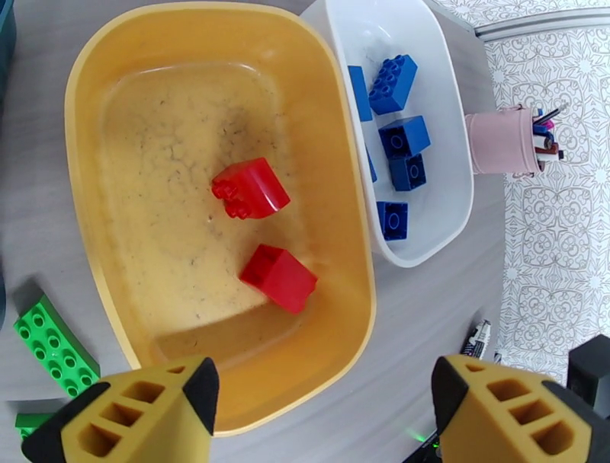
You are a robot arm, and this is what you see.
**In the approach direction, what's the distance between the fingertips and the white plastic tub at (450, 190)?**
23.9 centimeters forward.

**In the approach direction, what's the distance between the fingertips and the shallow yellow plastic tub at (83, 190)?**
4.6 centimeters forward.

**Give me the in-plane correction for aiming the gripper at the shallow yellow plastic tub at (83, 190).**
Approximately 10.2 centimeters left and 4.8 centimeters up.

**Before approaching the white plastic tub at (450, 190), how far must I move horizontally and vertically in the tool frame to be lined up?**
To line the gripper up with the white plastic tub at (450, 190) in its own frame, it should move 14.1 centimeters right and 2.9 centimeters down.

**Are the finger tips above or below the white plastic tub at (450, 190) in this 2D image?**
The finger tips appear below the white plastic tub at (450, 190) in the 2D image.

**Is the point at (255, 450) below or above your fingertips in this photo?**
In the photo, the point at (255, 450) is below the fingertips.

